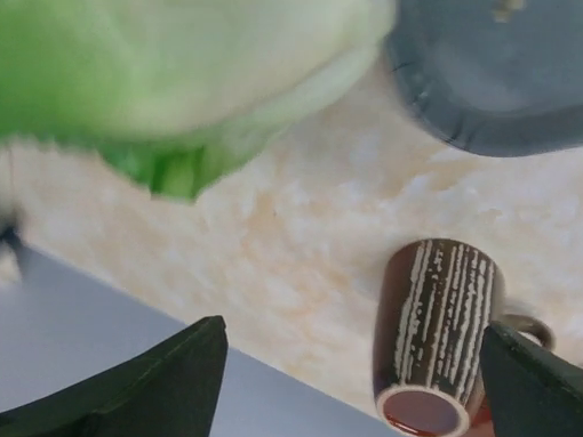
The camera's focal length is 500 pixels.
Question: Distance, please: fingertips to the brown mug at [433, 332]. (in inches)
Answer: 3.1 in

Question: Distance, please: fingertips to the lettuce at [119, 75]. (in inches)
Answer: 4.1 in

